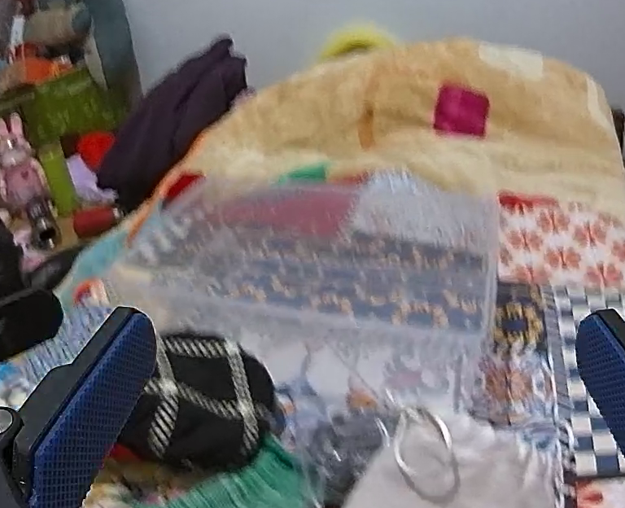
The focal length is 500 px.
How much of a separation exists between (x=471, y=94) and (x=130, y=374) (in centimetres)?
75.0

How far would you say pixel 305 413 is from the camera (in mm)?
318

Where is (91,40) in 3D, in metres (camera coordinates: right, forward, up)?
(-0.859, 1.654, 0.769)

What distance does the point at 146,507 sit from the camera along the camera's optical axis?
226 millimetres

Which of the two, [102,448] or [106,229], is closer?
[102,448]

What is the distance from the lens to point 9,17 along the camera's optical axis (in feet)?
5.44

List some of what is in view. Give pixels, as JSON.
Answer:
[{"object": "clear plastic box", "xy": [313, 280]}]

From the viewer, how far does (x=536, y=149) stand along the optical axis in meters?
0.69

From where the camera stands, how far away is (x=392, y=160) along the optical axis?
0.68 metres

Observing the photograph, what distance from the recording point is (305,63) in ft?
5.43

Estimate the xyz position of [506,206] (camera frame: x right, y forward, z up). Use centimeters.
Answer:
(24.3, 59.9, 5.6)

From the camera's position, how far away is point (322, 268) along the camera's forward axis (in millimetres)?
446

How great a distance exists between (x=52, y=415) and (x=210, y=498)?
7.18 inches

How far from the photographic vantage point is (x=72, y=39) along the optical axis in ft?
5.40

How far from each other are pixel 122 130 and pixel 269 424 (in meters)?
0.89

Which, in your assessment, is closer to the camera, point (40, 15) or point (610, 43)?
point (610, 43)

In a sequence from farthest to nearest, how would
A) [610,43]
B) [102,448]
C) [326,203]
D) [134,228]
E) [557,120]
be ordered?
[610,43] → [134,228] → [557,120] → [326,203] → [102,448]

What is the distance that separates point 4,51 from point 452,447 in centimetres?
212.4
